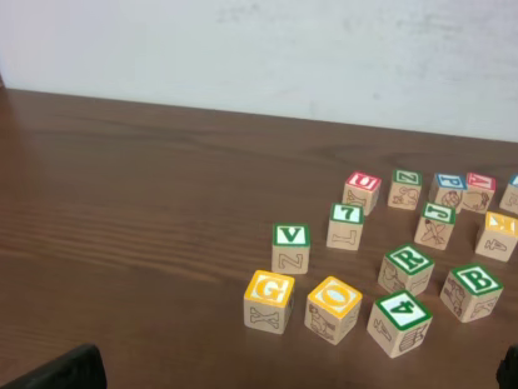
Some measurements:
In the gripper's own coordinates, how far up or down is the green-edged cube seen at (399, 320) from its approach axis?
10.5 cm down.

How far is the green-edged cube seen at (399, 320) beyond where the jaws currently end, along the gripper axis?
~14.6 cm.

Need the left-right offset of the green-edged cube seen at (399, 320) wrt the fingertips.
6.8 cm right.

